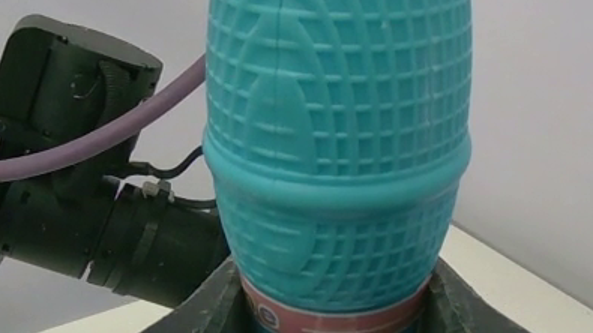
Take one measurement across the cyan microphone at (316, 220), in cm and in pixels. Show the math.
Physical span ~ 3.8 cm
Endpoints: (221, 219), (449, 223)
Apparent span = sqrt((449 - 221)**2 + (223 - 219)**2) = 228 px
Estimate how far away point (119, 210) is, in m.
0.32
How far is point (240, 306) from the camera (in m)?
0.11
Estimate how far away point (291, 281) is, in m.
0.10
